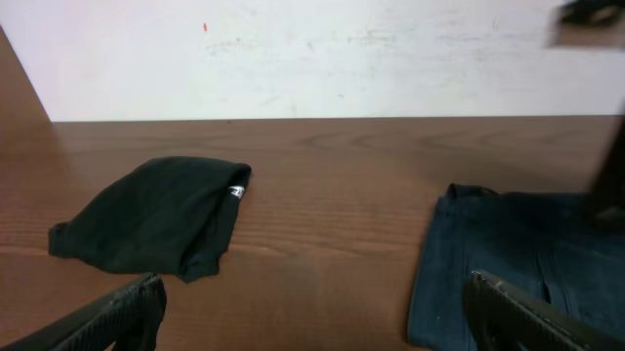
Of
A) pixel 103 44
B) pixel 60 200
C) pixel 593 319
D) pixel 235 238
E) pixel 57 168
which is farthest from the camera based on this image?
pixel 103 44

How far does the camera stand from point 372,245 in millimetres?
328

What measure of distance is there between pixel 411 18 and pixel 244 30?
0.269 meters

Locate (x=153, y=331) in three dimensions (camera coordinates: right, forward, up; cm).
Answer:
(-4.6, 8.9, -4.4)

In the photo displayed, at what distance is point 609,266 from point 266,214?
0.332 m

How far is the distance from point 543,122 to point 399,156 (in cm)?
30.7

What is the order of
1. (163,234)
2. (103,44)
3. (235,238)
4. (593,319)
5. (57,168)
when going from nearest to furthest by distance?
1. (593,319)
2. (163,234)
3. (235,238)
4. (57,168)
5. (103,44)

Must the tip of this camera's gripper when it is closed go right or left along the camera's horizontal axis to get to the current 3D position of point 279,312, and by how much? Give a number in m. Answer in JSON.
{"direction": "left", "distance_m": 0.029}

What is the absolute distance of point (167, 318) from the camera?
0.263m

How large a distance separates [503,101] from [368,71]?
254 millimetres

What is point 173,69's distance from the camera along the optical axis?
559 mm

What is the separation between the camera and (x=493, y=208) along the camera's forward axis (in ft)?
1.111

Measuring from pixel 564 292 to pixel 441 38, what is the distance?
412 millimetres

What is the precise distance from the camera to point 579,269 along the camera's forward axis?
0.273 meters

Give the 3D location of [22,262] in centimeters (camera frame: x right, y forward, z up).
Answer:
(-29.7, 31.8, -8.8)

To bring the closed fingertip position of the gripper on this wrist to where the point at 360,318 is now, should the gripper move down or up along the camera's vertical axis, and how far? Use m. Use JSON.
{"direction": "down", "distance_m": 0.083}

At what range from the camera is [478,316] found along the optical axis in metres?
0.087

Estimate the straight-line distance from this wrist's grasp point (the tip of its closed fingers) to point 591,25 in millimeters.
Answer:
194

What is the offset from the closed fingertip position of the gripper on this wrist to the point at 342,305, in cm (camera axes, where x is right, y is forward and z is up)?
(2.4, 17.5, -7.7)

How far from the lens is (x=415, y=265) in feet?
0.998

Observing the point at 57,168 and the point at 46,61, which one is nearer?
the point at 57,168

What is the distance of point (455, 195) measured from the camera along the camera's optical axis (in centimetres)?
36.8

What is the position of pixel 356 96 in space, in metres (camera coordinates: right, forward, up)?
(0.075, 0.573, 0.145)

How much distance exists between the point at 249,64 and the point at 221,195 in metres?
0.282

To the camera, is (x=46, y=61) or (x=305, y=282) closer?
(x=305, y=282)

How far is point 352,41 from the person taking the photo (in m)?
0.522

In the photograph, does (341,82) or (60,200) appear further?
(341,82)
